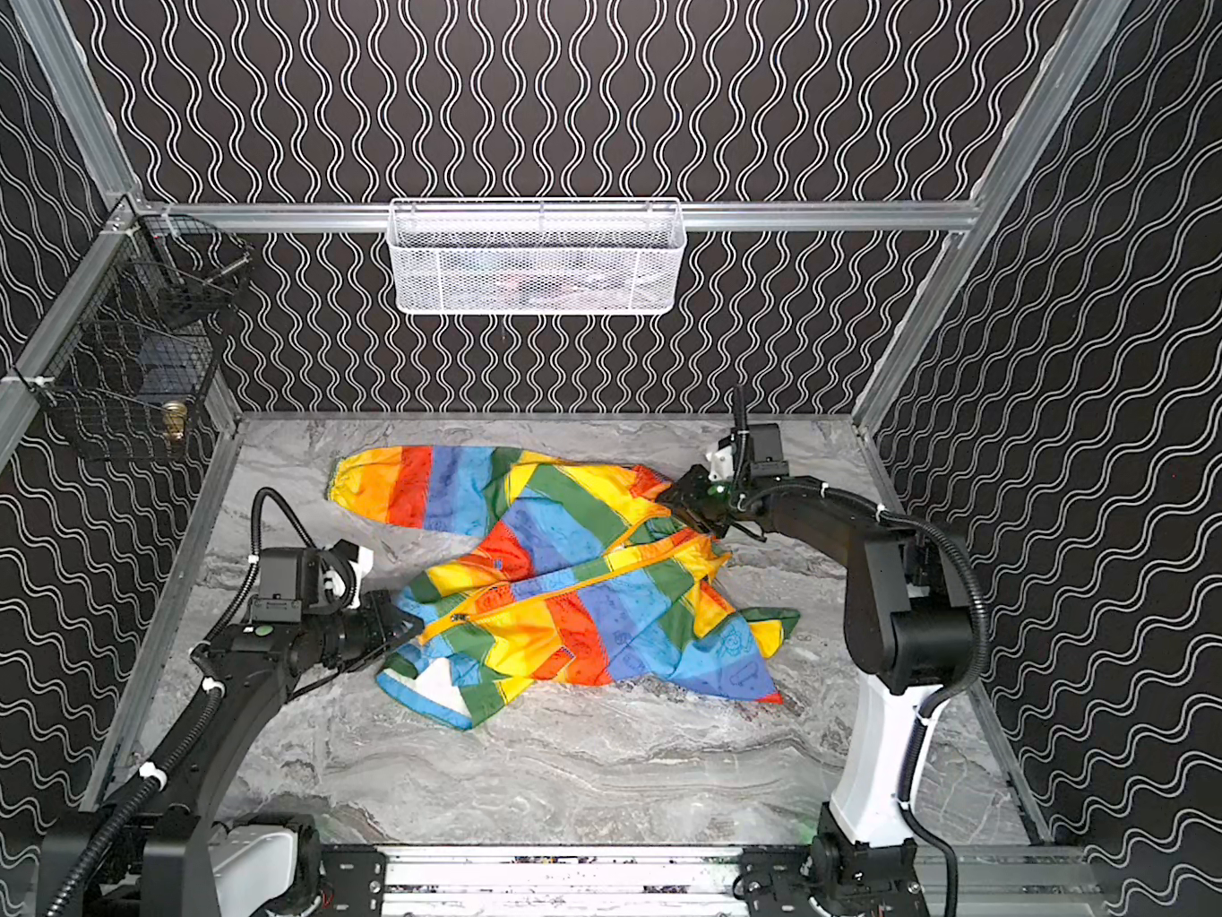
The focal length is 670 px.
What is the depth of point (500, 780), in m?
0.832
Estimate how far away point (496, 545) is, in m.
1.018
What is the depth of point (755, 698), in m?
0.886
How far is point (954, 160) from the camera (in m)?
0.907
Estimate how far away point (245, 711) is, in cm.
53.8
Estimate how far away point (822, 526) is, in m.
0.675
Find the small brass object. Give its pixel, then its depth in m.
(174, 410), 0.823 m
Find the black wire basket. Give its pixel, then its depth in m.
(129, 377), 0.955 m
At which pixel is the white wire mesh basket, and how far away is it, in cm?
(614, 267), 96.4 cm
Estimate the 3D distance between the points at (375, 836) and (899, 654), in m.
0.604
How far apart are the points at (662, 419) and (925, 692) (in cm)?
73.3
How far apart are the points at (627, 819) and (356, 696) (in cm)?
38.0
